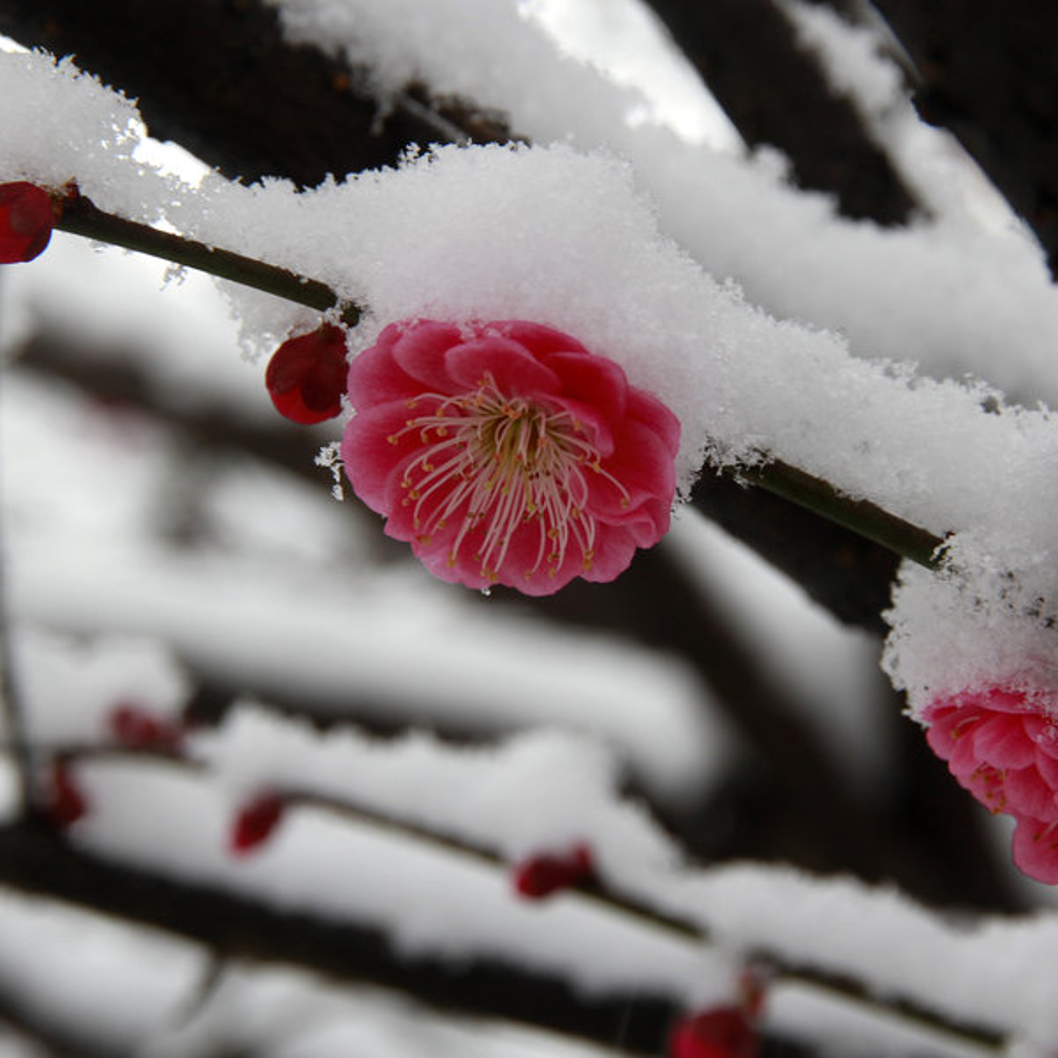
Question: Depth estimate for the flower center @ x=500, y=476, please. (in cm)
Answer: about 11.6 cm

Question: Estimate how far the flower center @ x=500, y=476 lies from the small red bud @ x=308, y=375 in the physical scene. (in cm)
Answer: about 2.1 cm

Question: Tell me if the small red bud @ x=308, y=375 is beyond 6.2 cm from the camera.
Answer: yes

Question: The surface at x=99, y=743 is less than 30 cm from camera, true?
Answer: yes

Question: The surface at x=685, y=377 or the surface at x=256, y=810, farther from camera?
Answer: the surface at x=256, y=810

